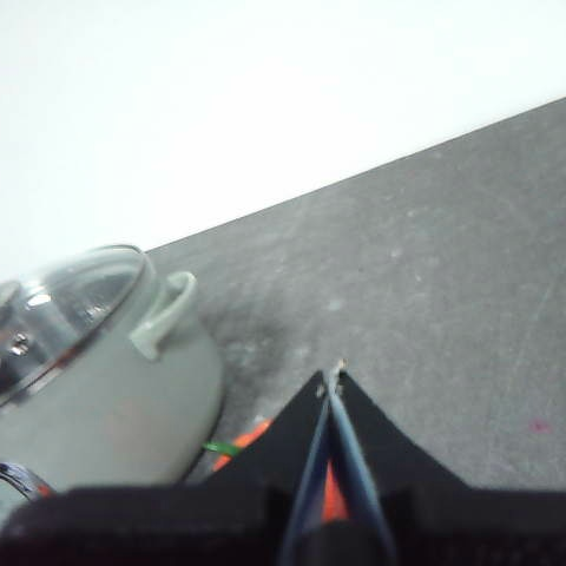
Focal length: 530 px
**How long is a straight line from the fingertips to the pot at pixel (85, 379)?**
9.6 inches.

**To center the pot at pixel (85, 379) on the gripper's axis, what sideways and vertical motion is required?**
5.8 inches to the left and 4.0 inches down.

